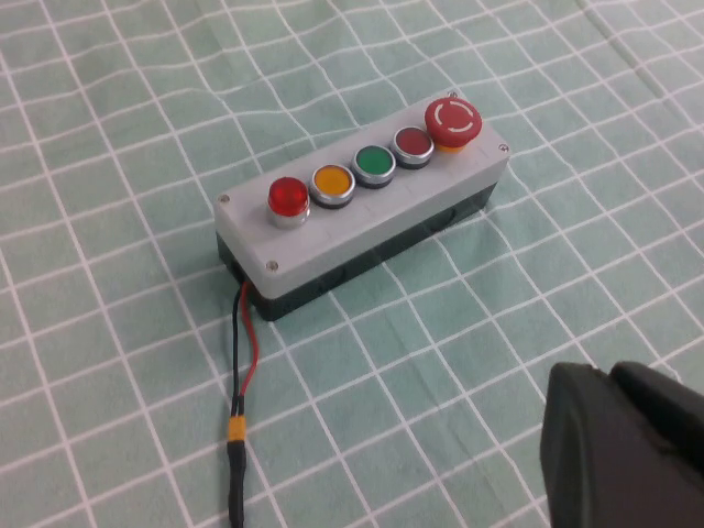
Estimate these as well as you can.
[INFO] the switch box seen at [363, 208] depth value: 42.4 centimeters
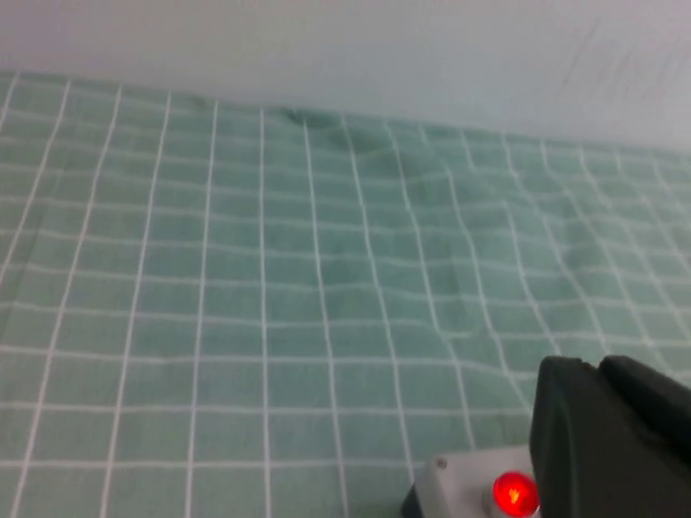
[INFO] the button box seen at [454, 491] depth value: 35.5 centimeters
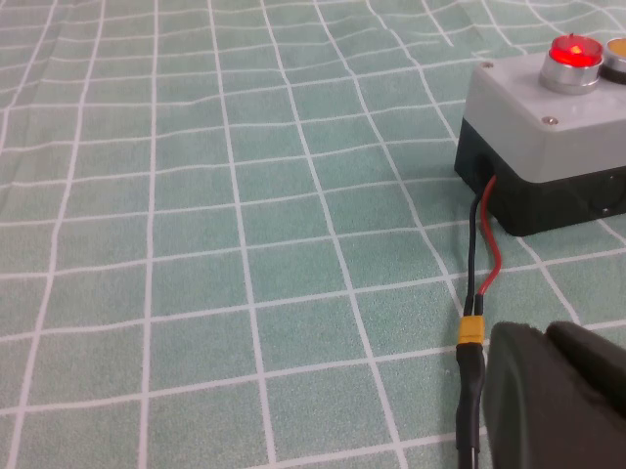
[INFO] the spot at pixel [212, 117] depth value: 40.3 centimeters
